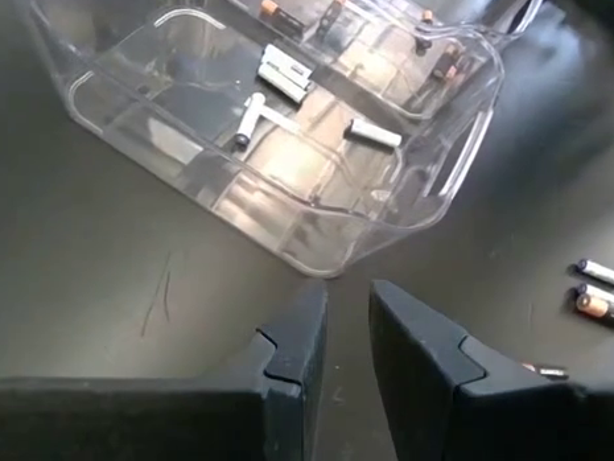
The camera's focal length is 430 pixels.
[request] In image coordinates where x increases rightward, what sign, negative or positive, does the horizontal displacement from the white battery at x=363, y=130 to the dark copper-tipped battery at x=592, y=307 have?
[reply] positive
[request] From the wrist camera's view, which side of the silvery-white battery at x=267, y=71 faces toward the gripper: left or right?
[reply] right
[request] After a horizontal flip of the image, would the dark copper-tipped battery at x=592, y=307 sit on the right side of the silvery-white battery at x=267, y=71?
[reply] no
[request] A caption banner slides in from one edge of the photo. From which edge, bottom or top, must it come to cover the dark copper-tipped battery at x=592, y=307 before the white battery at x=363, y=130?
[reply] bottom
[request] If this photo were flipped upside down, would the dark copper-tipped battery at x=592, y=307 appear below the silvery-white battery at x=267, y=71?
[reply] no
